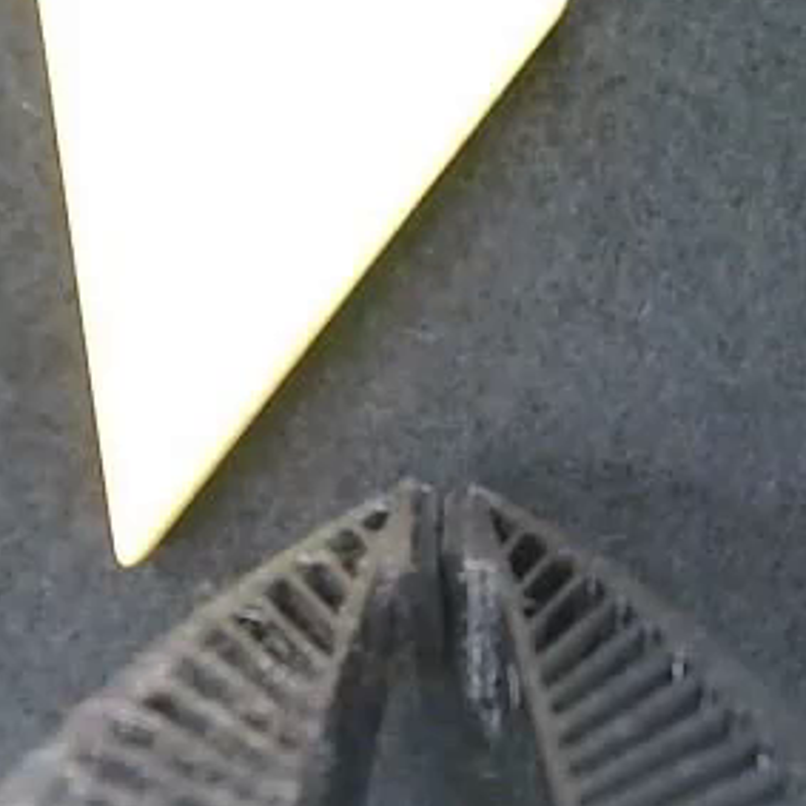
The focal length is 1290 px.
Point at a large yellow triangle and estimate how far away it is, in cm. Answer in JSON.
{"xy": [240, 55], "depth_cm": 14.7}
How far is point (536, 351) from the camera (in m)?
0.15
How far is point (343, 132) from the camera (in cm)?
14.8
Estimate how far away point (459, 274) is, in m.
0.15
